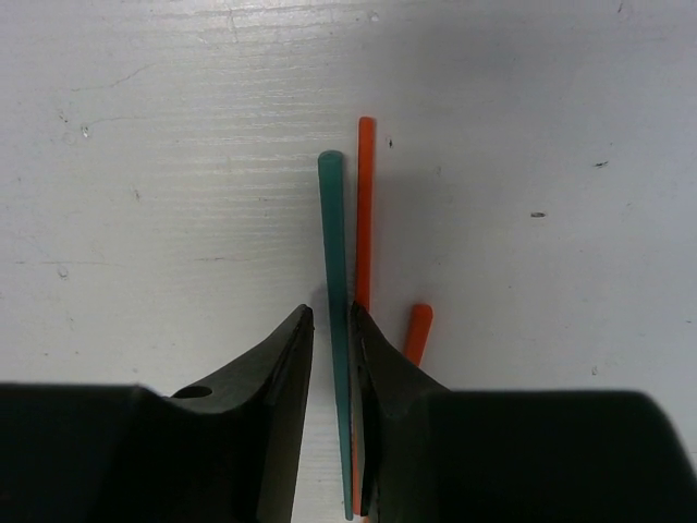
Give the 3D distance separating point (x=321, y=452) and point (x=575, y=227). Answer: 145 mm.
Give the 3D distance separating point (x=380, y=342) and point (x=359, y=110). Answer: 65 mm.
Give the 3D distance separating point (x=353, y=49) and point (x=450, y=72). Answer: 27 mm.
please estimate depth for point (x=359, y=110) Answer: 120 mm.
distance from camera to point (x=321, y=452)? Answer: 198 mm.
Which of point (x=417, y=326) and point (x=353, y=49) is at the greater distance from the camera? Answer: Point (x=417, y=326).
From the camera's point of view, is point (x=450, y=72) or point (x=575, y=227) farther away? Answer: Point (x=575, y=227).
